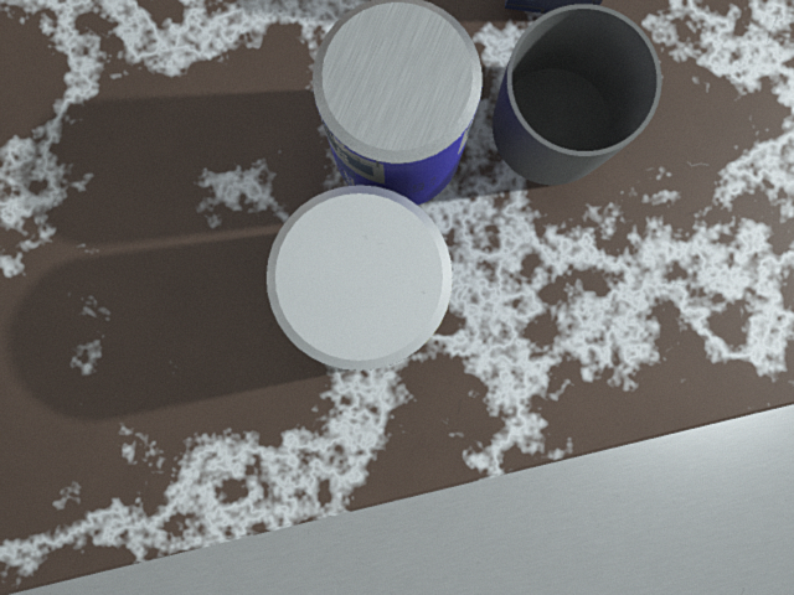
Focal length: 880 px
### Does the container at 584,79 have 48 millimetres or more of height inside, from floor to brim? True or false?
True

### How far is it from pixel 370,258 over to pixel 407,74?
72 millimetres

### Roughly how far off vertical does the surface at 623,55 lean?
1 deg

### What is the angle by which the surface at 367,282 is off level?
0 deg

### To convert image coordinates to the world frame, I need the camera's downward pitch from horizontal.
87 deg

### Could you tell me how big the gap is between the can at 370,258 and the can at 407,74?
8 millimetres

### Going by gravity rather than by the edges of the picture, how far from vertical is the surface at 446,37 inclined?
90 deg

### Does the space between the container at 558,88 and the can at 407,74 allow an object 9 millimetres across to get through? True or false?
True

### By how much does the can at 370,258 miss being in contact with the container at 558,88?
60 millimetres

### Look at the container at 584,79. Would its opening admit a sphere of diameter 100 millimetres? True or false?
False

